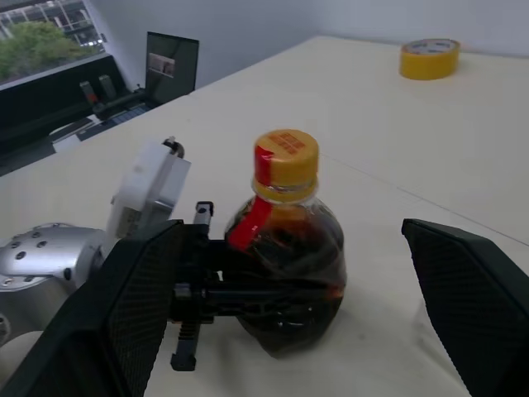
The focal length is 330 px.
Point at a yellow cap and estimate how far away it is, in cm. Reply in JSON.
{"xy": [285, 177], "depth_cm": 14.2}
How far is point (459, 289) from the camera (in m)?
0.074
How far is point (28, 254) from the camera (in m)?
0.194
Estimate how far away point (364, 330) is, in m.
0.234
